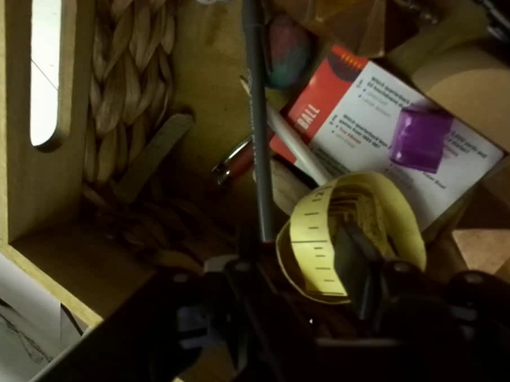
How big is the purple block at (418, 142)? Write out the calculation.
Physical span ≈ 2.5 cm
Edges: (412, 168), (427, 111)
Apparent span = sqrt((427 - 412)^2 + (168 - 111)^2) = 59 px
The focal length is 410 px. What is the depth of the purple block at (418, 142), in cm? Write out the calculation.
Depth = focal length * physical span / apparent span = 410 * 2.5 / 59 = 17.4 cm
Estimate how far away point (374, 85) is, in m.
0.194
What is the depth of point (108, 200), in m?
0.240
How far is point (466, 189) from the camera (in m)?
0.191
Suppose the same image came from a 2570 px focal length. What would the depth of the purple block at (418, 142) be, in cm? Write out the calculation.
Depth = focal length * physical span / apparent span = 2570 * 2.5 / 59 = 108.9 cm
